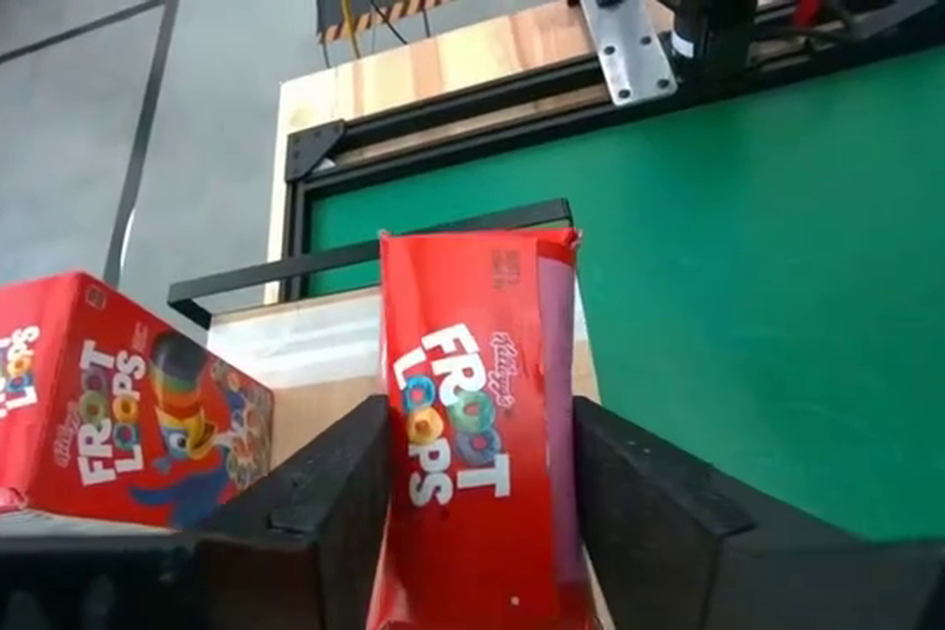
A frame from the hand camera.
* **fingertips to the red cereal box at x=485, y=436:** 0.016 meters.
